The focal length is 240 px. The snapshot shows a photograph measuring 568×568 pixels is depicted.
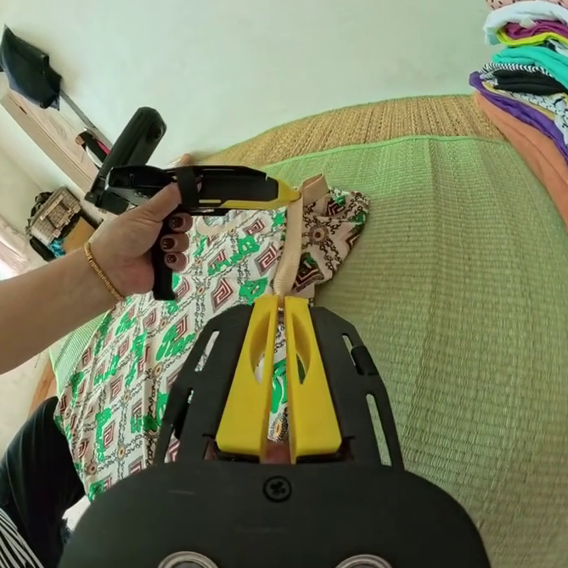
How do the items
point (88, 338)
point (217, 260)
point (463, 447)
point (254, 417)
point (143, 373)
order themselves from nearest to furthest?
1. point (254, 417)
2. point (463, 447)
3. point (143, 373)
4. point (217, 260)
5. point (88, 338)

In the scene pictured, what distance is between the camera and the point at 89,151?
100.9 cm

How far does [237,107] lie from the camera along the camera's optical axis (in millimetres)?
708

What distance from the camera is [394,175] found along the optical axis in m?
0.339

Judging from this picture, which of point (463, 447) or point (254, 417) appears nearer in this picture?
point (254, 417)

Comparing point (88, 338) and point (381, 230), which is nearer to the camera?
point (381, 230)

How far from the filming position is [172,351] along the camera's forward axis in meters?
0.339

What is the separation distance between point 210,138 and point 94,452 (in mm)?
1082

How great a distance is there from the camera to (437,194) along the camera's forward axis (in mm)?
278

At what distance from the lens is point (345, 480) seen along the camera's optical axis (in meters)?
0.042

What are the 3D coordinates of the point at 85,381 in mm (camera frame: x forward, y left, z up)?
(427, 486, -226)

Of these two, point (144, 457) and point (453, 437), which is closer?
point (453, 437)

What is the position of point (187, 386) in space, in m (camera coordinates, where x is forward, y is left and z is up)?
(0.071, 0.032, -0.034)

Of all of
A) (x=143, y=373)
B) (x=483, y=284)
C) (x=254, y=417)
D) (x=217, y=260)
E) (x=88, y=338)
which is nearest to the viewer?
(x=254, y=417)

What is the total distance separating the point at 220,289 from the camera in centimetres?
37.4

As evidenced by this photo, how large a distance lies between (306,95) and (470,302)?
0.723m

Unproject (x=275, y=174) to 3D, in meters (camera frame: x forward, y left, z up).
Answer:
(0.530, 0.019, 0.256)

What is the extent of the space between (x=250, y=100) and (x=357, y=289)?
77.3 centimetres

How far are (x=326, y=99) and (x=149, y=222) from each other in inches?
27.25

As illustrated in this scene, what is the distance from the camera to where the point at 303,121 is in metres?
0.657

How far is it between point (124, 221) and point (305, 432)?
0.193 m

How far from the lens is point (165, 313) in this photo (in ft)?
1.358

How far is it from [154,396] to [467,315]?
0.405 m
